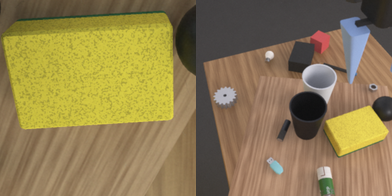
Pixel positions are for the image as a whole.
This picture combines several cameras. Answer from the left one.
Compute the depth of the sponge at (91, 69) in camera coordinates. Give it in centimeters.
Approximately 23.7 cm.
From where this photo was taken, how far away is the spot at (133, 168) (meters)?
Approximately 0.320 m.
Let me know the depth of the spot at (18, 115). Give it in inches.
Approximately 10.1 in.
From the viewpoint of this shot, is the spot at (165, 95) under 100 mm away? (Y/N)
N.
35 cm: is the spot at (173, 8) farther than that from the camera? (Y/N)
N.
